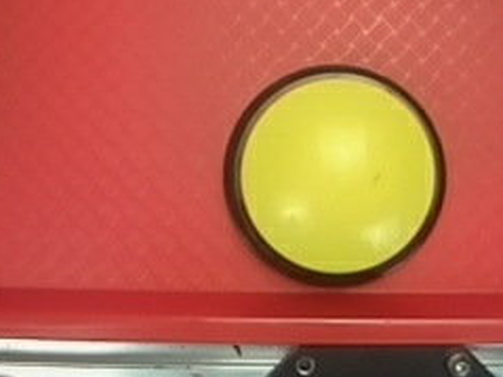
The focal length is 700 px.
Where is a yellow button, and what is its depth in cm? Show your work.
Location: (337, 159)
Opposite edges: (228, 175), (440, 175)
Span in pixels = 440 - 228 = 212 px
Physical span: about 7.9 cm
Depth = focal length * physical span / span in pixels = 700 * 7.9 / 212 = 26.1 cm
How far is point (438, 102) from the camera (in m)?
0.292
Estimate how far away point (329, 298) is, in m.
0.284
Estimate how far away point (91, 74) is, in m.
0.288
